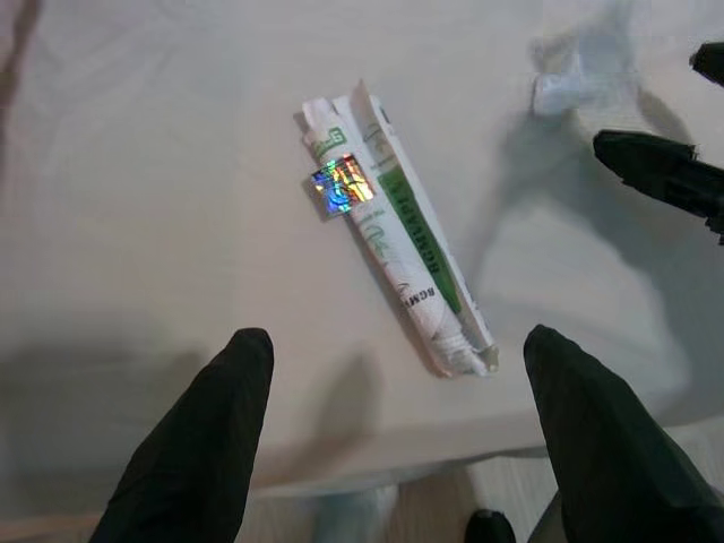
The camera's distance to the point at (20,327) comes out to 15.5 cm.
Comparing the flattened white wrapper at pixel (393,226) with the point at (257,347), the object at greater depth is the flattened white wrapper at pixel (393,226).
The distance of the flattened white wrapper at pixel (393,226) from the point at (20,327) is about 14.0 cm.
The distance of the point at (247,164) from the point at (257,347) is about 11.8 cm.
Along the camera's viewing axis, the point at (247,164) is 19.2 cm out.
